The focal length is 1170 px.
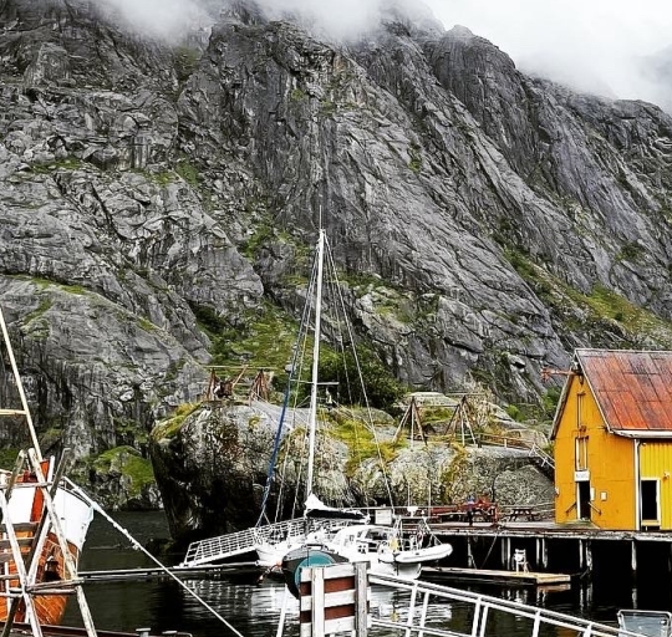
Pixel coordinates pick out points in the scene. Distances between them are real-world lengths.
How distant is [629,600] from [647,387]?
1161cm

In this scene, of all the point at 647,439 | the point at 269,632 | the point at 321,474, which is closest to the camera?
the point at 269,632

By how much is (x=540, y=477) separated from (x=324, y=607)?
60.3 m

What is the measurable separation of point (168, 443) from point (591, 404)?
2558 cm

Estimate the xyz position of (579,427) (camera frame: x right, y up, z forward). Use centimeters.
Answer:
(1188, -534, 5671)

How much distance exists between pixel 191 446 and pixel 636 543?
27.7 meters

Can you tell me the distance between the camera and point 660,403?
173ft

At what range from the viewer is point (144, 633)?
568 inches

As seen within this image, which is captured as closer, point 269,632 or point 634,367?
point 269,632

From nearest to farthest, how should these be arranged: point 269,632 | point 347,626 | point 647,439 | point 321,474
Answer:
point 347,626, point 269,632, point 647,439, point 321,474

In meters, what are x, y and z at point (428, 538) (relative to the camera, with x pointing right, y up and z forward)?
(4.39, -10.40, 54.97)

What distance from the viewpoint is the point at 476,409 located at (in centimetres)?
7825

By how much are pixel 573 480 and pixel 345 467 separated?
536 inches

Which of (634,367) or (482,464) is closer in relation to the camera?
(634,367)

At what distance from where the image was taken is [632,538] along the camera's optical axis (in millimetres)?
48117

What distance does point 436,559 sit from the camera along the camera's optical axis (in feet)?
171

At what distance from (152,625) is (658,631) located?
2297 cm

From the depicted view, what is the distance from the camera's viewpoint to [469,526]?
55753 mm

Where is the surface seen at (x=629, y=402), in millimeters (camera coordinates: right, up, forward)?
(13319, -3842, 52766)

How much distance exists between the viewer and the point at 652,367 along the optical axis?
55440 mm

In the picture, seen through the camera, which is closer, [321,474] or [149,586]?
[149,586]

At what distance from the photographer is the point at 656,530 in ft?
165

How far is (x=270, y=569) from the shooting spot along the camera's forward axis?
50.3 meters
